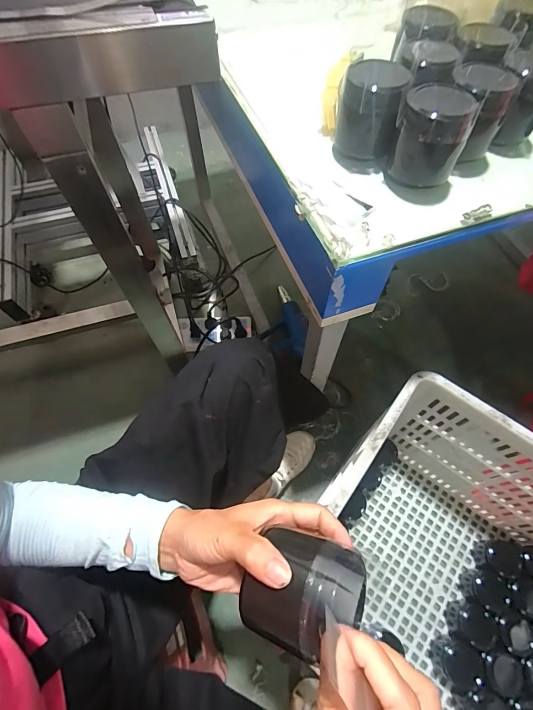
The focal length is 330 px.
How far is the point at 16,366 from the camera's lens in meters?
0.925

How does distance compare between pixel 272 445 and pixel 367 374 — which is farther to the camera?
pixel 367 374

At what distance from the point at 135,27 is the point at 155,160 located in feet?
2.674

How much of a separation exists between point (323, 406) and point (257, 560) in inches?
16.68

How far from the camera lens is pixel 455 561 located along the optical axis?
0.676 m

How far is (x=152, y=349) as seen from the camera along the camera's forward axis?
95.9 centimetres

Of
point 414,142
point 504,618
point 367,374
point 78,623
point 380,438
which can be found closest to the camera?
point 78,623

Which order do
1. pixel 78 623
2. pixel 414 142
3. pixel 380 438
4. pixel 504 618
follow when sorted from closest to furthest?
1. pixel 78 623
2. pixel 414 142
3. pixel 380 438
4. pixel 504 618

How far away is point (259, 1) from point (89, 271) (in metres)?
0.788

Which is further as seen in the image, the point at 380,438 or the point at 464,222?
the point at 380,438

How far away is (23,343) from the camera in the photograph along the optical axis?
2.803 ft

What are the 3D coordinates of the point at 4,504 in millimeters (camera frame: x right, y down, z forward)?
(-222, 128, 286)

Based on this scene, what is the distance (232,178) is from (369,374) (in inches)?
34.17

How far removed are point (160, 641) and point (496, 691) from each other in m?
0.608

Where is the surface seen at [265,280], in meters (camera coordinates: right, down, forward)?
(0.000, -0.245, 1.112)

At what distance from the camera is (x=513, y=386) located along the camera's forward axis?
0.851 metres

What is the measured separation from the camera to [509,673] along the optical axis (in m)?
0.555

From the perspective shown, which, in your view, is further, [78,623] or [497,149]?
[497,149]

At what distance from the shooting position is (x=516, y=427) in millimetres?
480

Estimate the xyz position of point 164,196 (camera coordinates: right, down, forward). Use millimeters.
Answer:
(-297, -461, 1009)

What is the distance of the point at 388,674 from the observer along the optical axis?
5.95 inches

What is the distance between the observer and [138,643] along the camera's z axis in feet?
1.130

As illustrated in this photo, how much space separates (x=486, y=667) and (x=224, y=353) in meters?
0.740
